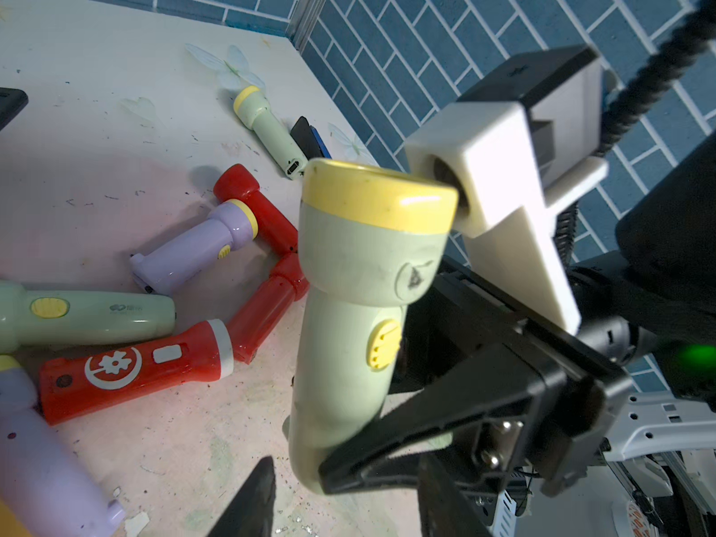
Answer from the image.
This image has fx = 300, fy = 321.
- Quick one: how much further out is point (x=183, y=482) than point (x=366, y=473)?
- 11.6 cm
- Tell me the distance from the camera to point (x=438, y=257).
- 8.9 cm
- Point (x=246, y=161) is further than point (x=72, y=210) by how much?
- 15.2 cm
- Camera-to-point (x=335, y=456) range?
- 10.0 cm
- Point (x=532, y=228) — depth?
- 9.8 cm
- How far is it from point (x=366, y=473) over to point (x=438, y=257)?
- 7.1 cm
